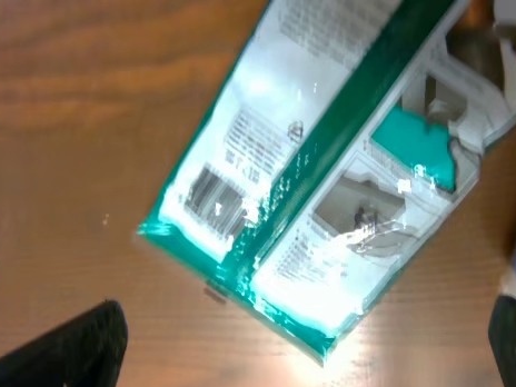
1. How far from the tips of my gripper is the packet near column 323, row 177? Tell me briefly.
Something like 9.6 centimeters.
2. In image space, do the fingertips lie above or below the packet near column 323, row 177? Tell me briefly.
In the photo, the fingertips are below the packet near column 323, row 177.
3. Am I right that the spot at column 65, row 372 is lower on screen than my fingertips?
Yes.
